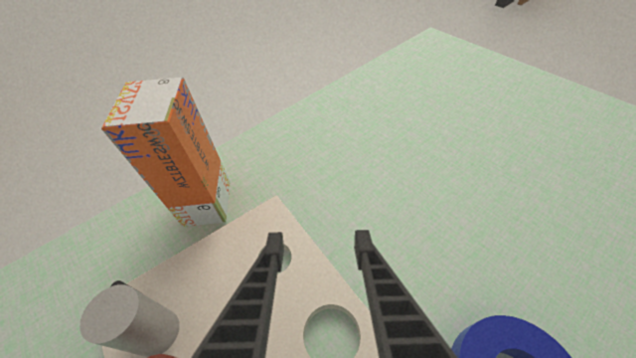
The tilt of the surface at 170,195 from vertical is 0 deg.
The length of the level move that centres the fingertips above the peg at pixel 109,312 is 112 millimeters.
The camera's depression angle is 52 deg.
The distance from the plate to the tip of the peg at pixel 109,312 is 52 millimeters.
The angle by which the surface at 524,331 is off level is 0 deg.
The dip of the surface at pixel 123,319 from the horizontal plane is 0 deg.
